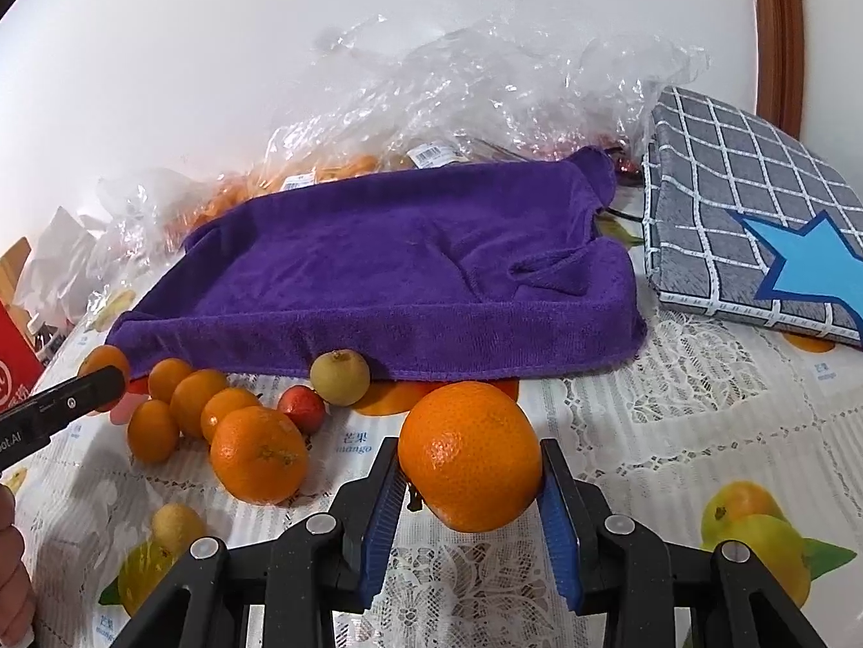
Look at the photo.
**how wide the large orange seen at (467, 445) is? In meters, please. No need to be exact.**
0.03 metres

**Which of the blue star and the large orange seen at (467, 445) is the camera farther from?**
the blue star

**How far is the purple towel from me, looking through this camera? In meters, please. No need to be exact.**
0.24 metres

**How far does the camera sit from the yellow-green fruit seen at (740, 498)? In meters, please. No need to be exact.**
0.12 metres

